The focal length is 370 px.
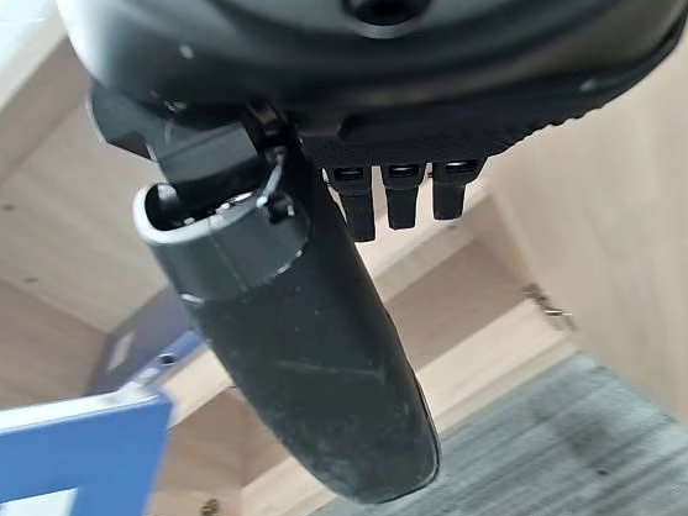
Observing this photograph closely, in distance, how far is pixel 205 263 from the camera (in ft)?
0.22

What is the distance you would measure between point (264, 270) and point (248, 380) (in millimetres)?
27

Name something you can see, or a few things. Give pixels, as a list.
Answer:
- folder [58, 469]

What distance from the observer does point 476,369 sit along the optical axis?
2.137 ft

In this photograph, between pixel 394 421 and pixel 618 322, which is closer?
pixel 394 421

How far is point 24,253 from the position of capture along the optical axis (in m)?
0.62

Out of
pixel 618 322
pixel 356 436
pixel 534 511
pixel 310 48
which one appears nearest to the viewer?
pixel 310 48

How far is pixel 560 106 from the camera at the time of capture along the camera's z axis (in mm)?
57

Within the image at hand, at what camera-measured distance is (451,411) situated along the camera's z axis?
0.64 m

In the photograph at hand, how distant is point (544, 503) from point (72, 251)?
84.3 centimetres

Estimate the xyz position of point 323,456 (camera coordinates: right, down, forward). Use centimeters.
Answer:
(-0.5, 4.9, 9.2)

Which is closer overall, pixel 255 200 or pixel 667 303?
pixel 255 200

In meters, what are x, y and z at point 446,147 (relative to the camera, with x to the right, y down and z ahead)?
(0.019, -0.021, 0.070)

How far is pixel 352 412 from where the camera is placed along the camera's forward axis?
0.282 feet

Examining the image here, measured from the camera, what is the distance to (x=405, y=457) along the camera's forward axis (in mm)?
96

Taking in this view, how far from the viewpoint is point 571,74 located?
0.05 m

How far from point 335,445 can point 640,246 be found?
0.833 ft

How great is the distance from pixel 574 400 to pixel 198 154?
0.70 meters
